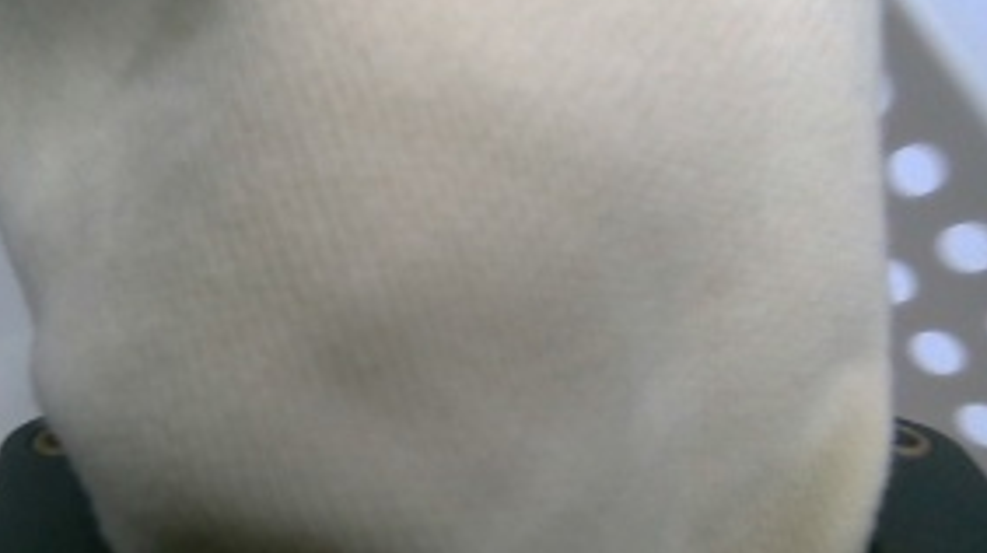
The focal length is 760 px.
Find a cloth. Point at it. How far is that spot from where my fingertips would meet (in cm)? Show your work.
Where the fingertips would meet: at (422, 352), depth ≈ 10.8 cm
Cloth: at (435, 316), depth ≈ 5.3 cm
Forward = object depth - fingertip depth = 5.3 - 10.8 = -5.5 cm
Right of the fingertips ≈ -0.1 cm
Down from the fingertips ≈ 0.0 cm
Total distance = √(forward² + right² + down²) = √((-5.5)² + (-0.1)² + 0.0²) = 5.5 cm
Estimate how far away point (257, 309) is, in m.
0.053
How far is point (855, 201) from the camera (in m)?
0.063
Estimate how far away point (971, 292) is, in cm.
12.4
